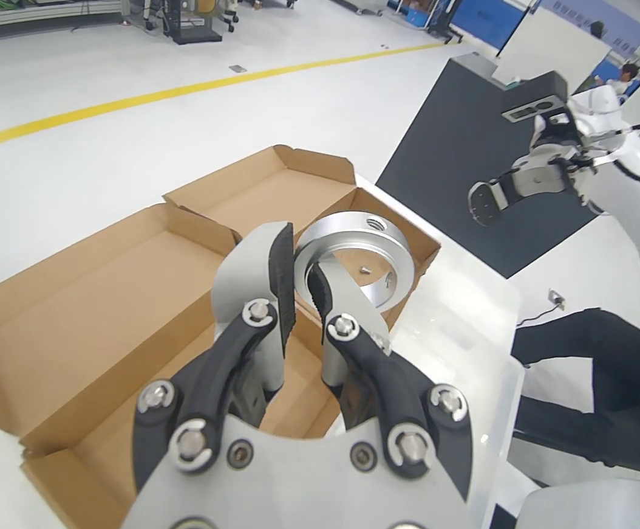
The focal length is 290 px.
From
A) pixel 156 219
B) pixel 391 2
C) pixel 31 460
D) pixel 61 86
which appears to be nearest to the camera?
pixel 31 460

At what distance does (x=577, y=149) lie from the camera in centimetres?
36.7

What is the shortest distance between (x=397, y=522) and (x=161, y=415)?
0.182 ft

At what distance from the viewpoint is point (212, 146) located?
5.640 ft

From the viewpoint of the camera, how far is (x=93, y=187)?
1287 millimetres

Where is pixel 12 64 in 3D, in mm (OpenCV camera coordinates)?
(-1994, -1292, 1538)

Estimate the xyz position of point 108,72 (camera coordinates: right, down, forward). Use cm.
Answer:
(-147.9, -134.9, 181.0)

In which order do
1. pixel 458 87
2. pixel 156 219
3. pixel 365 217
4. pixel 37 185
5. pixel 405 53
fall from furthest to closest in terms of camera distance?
pixel 405 53, pixel 37 185, pixel 458 87, pixel 156 219, pixel 365 217

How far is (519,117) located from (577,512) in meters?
0.525

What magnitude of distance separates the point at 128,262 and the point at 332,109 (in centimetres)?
251.7

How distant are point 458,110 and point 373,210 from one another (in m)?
0.752

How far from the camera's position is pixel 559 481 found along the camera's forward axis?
121.5 cm

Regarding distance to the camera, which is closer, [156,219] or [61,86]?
[156,219]

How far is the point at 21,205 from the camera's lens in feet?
3.658

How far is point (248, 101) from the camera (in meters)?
2.142

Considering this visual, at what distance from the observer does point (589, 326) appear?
3.500ft

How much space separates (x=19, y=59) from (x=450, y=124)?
267.3 centimetres

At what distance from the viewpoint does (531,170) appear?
377 millimetres

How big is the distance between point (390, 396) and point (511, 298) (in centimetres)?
74.2

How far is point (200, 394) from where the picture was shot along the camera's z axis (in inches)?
2.67

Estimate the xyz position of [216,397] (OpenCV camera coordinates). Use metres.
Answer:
(-0.025, 0.032, 0.069)

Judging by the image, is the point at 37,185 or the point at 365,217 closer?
the point at 365,217

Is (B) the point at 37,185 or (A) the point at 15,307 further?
(B) the point at 37,185
